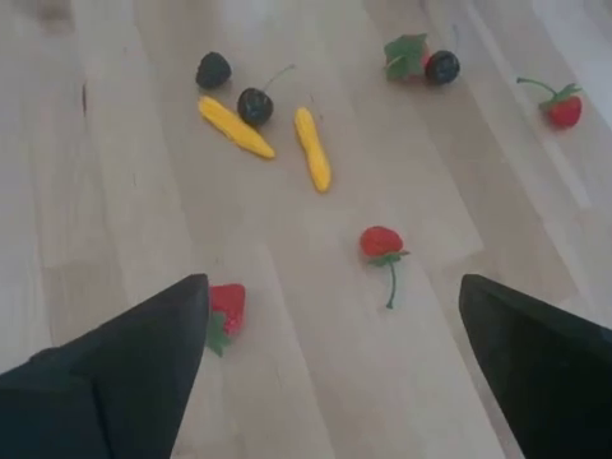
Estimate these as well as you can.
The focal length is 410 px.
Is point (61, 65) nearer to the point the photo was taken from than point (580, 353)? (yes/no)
No
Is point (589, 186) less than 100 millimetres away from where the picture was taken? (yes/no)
No
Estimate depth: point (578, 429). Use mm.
69
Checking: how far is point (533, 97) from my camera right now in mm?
329
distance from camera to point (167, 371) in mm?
79
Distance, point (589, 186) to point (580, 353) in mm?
292
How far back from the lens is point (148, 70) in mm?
319
